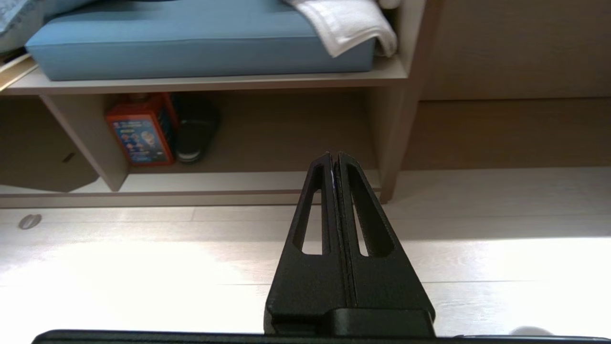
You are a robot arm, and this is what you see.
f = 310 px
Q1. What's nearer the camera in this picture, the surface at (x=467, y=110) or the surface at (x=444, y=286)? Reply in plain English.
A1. The surface at (x=444, y=286).

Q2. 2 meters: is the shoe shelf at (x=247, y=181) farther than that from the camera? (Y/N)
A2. N

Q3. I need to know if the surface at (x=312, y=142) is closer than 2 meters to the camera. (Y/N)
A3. Y

